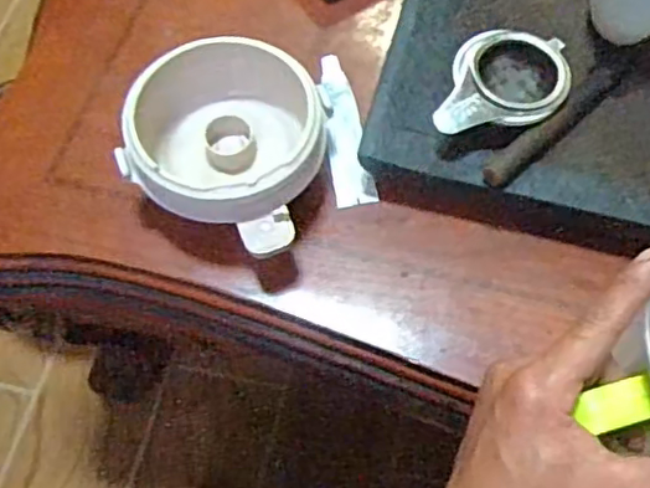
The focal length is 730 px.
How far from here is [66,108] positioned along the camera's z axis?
0.54 metres

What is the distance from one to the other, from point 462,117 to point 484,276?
0.11 meters

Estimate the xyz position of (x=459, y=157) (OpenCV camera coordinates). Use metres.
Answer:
(0.092, -0.059, 0.486)

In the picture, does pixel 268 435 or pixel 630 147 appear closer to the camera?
pixel 630 147

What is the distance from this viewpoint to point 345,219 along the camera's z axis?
0.51 m

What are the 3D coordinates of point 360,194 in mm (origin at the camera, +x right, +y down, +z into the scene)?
(26, -35, 513)

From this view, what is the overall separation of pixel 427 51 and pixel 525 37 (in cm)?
6.8

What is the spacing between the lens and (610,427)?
1.071 ft

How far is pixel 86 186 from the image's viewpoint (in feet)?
1.70

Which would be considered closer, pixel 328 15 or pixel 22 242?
pixel 22 242

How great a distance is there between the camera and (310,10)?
585mm

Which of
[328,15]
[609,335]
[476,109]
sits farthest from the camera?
[328,15]

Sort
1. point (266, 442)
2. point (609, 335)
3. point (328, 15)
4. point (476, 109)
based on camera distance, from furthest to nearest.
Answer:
point (266, 442) → point (328, 15) → point (476, 109) → point (609, 335)

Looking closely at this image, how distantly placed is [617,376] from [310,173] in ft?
0.72

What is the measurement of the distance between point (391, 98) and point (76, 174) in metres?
0.23

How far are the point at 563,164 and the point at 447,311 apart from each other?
12.6 cm

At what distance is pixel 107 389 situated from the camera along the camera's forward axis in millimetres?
935

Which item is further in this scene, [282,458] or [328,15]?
[282,458]

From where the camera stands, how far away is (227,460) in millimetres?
876

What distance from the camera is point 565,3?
21.27 inches

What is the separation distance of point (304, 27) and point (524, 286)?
0.873 feet

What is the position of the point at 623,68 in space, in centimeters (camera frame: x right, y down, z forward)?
(22.3, -13.1, 52.4)

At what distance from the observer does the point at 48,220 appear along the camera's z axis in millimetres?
508
